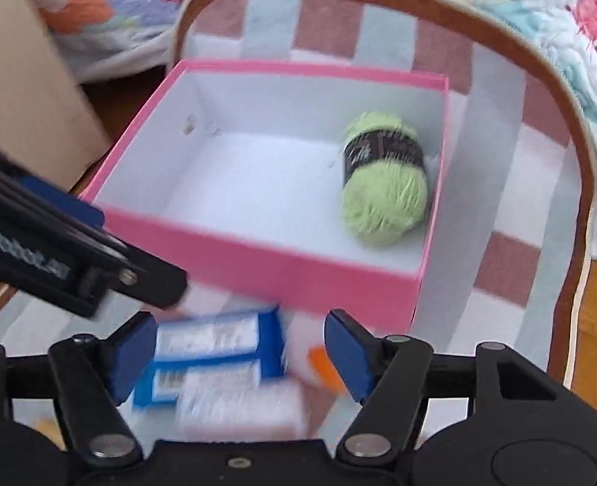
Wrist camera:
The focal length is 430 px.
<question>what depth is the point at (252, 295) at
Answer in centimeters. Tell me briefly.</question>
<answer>The range from the camera to the point at (252, 295) is 37.8 cm.</answer>
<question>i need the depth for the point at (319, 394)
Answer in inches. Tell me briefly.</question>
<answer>Measured from the camera, the point at (319, 394) is 13.2 in away.</answer>
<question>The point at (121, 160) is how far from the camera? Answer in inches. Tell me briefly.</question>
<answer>The range from the camera to the point at (121, 160) is 14.9 in.</answer>
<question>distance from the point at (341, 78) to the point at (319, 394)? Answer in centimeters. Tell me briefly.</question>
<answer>Measured point to point, the point at (341, 78) and the point at (319, 394) are 28.3 cm apart.</answer>
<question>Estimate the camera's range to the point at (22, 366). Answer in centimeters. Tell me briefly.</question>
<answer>The distance between the lens and the point at (22, 366) is 7.6 cm.</answer>
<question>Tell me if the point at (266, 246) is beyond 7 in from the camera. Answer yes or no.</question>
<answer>yes</answer>
